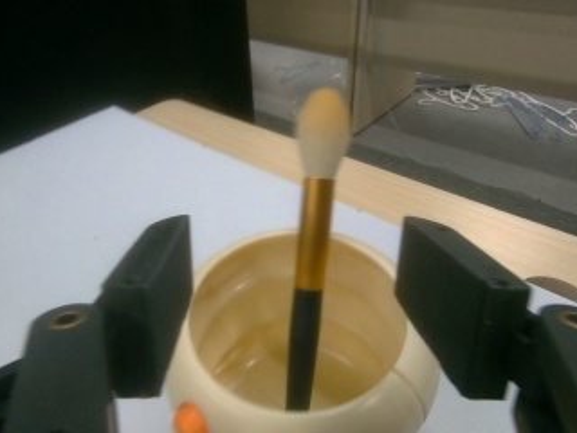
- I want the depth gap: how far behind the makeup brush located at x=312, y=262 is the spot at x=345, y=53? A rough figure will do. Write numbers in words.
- one hundred forty-three centimetres
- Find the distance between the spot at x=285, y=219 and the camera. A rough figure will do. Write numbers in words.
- thirty-four centimetres
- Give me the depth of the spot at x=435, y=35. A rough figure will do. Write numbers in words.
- one hundred thirty-one centimetres
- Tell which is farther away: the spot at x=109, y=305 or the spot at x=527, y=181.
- the spot at x=527, y=181
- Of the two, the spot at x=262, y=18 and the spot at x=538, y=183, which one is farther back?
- the spot at x=262, y=18
